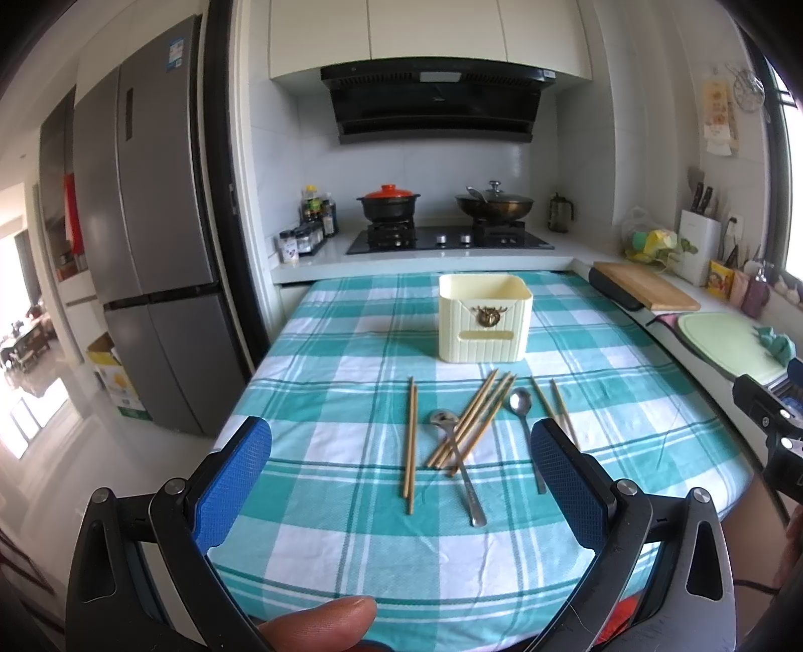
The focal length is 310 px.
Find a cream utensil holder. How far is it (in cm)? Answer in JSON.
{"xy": [483, 311], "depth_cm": 48.8}
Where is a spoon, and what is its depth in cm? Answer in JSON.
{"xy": [444, 420], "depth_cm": 42.5}
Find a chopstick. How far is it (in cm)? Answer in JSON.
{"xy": [506, 385], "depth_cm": 48.0}
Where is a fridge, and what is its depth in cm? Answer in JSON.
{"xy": [154, 268], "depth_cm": 87.8}
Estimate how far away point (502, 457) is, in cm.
35.7
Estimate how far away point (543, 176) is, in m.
1.283
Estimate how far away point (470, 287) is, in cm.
59.8
